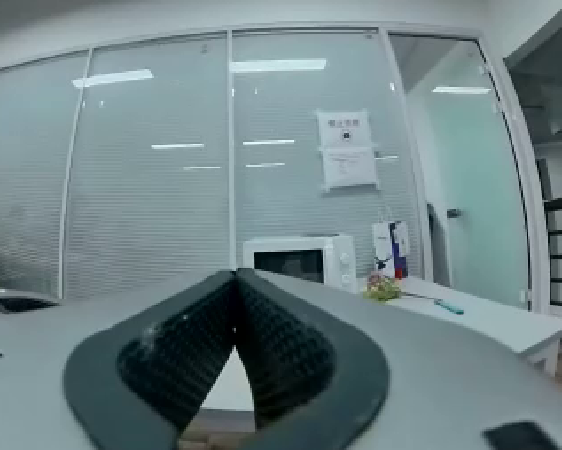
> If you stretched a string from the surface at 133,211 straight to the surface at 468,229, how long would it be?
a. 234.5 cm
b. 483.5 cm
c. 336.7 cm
a
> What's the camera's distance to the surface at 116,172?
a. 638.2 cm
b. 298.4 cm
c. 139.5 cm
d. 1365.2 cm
c
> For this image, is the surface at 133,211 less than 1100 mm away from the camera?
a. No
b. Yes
a
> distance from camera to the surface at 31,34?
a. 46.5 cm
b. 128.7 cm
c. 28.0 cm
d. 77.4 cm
b
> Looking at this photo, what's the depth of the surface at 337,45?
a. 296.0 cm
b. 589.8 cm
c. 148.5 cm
c
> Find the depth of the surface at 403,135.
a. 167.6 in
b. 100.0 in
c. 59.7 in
c
